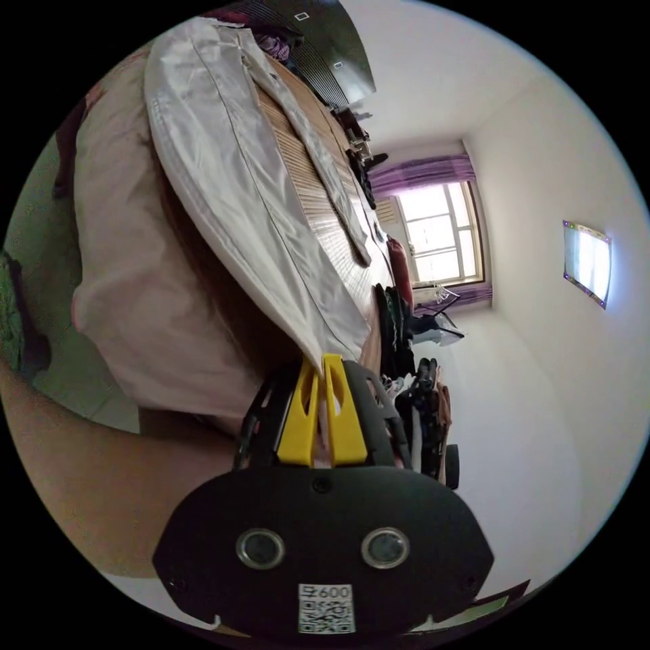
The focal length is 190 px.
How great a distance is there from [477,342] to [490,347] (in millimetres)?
313

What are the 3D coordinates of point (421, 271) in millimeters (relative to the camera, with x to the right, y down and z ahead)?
(2359, -1417, 4078)

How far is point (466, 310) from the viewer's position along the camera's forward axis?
3.990 metres

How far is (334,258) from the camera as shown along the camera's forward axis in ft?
1.513

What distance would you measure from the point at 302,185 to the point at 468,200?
4882mm

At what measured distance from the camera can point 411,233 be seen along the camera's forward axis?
3686mm

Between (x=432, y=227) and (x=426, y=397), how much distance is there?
452.7cm

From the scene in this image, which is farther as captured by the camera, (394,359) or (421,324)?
(421,324)

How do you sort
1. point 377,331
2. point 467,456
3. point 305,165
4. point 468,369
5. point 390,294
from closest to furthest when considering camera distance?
point 305,165 → point 377,331 → point 390,294 → point 467,456 → point 468,369

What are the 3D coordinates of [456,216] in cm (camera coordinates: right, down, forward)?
(302.5, -259.4, 325.1)

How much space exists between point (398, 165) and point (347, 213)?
3.933 meters

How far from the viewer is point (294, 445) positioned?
6.3 centimetres

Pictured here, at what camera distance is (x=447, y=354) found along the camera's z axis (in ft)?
10.924

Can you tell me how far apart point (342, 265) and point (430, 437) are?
0.509 m

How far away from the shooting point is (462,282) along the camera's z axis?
3.936 metres

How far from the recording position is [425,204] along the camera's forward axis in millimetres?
3276

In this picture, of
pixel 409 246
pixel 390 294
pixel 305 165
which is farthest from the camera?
pixel 409 246

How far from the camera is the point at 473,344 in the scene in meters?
3.243

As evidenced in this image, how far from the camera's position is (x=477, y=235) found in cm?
317.5

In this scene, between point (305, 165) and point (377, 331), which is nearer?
point (305, 165)

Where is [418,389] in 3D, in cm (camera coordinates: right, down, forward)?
(25.0, 14.7, 45.1)

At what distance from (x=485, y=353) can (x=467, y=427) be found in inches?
65.01

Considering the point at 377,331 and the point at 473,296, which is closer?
the point at 377,331
